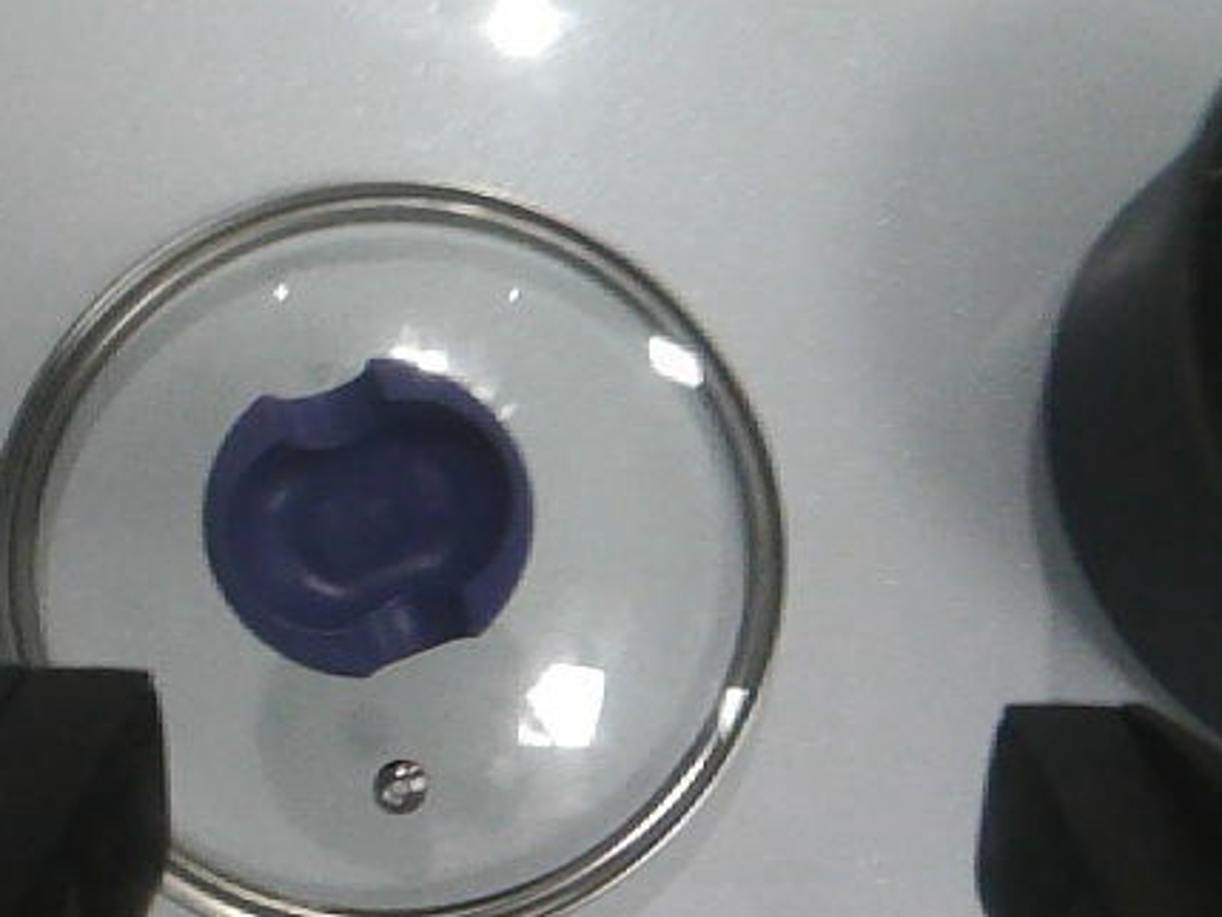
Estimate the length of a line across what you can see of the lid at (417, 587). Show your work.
Real size ~ 17.5 cm
Edge pixels: (170, 247), (625, 873)
Apparent size = sqrt((625 - 170)**2 + (873 - 247)**2) = 774 px
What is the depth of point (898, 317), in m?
0.331
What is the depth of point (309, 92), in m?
0.340
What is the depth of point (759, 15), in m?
0.348
